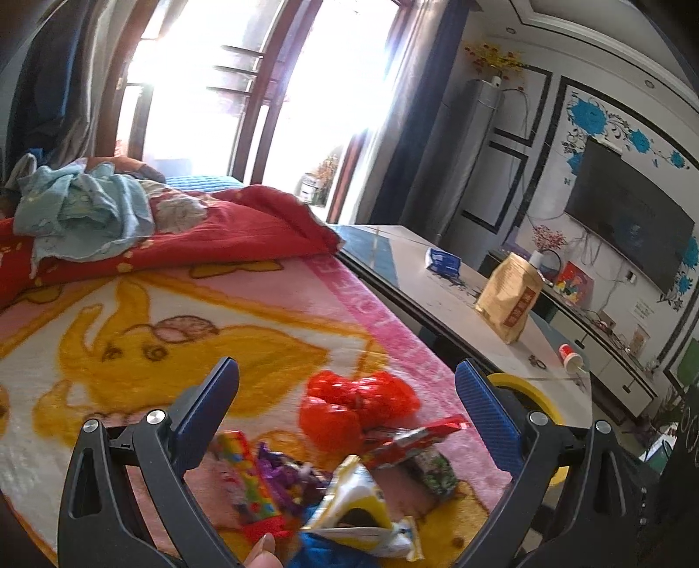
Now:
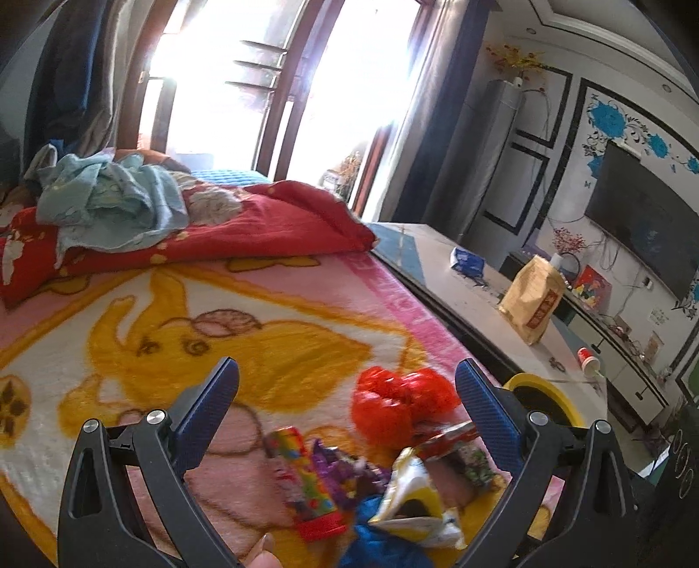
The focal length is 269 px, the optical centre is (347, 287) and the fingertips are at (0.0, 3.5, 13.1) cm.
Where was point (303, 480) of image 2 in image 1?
[245, 483]
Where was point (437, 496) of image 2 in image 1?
[384, 506]
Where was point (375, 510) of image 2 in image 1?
[310, 517]
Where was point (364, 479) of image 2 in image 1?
[310, 485]
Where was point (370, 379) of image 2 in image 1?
[318, 384]
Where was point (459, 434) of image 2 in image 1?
[412, 441]
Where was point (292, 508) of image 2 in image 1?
[236, 511]
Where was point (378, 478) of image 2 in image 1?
[322, 485]
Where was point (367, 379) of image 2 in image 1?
[315, 384]
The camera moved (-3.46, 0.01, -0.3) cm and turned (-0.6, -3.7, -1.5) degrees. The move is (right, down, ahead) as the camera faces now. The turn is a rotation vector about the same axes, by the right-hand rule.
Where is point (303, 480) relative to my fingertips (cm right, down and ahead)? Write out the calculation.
Same point in image 1: (245, 483)
Lens distortion: too large to triangulate
Estimated depth: about 14.8 cm
Right of the camera: about -3.0 cm
Down from the camera: about 13.3 cm
From the fingertips = (right, down, depth) - fingertips = (-3.0, 13.3, 14.8) - (0.0, 3.5, 13.1) = (-3.0, 9.8, 1.7) cm
Between the fingers? no
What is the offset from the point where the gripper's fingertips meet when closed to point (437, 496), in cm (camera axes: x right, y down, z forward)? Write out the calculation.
Same point in image 1: (384, 506)
Lens distortion: too large to triangulate
Estimated depth: about 14.4 cm
Right of the camera: about 6.5 cm
Down from the camera: about 15.3 cm
From the fingertips = (right, down, depth) - fingertips = (6.5, 15.3, 14.4) - (0.0, 3.5, 13.1) = (6.5, 11.8, 1.3) cm
Between the fingers? no
